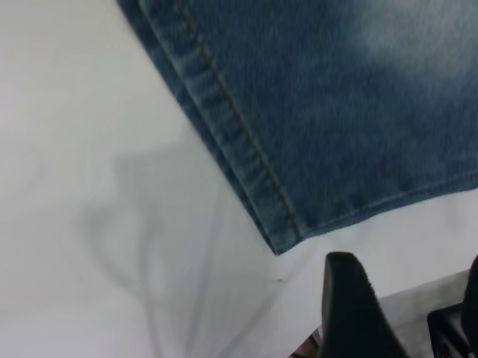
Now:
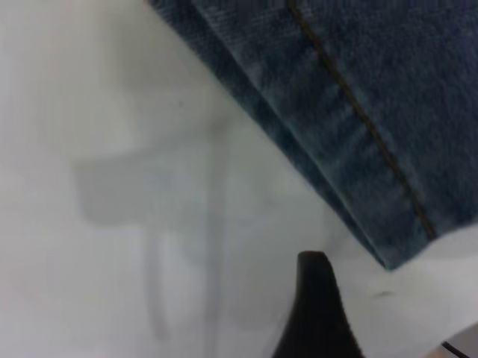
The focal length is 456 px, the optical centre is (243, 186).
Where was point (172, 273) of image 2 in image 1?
[166, 259]
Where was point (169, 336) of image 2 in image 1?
[154, 308]
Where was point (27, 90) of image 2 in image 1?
[123, 143]
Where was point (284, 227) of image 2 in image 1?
[232, 238]
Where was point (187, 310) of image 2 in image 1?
[169, 289]
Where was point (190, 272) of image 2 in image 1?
[177, 260]
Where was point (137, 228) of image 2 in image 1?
[154, 226]
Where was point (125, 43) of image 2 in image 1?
[173, 129]
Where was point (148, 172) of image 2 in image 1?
[167, 193]
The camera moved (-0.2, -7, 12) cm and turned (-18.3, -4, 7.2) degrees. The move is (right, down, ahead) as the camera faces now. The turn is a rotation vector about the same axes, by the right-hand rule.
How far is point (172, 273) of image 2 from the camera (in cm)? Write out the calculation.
In image 1: (166, 259)
Lens distortion: small
With the camera's turn undone = (166, 259) rotated by (18.3, 4, -7.2) degrees = (199, 119)
Disparity in y = 119 - 273 = -154 px
Pixels from centre = 119 - 186 = -67 px
Depth = (focal length * move down - pixels from centre * move ahead) / disparity = (456 * (-7) - (-67) * 12) / (-154) = (-3192 - (-804)) / (-154) = -2388 / (-154) = 15.5 cm
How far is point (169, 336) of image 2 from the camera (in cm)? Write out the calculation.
In image 1: (154, 308)
Lens distortion: small
With the camera's turn undone = (154, 308) rotated by (18.3, 4, -7.2) degrees = (196, 167)
Disparity in y = 167 - 336 = -169 px
Pixels from centre = 167 - 186 = -19 px
Depth = (focal length * move down - pixels from centre * move ahead) / disparity = (456 * (-7) - (-19) * 12) / (-169) = (-3192 - (-228)) / (-169) = -2964 / (-169) = 17.5 cm
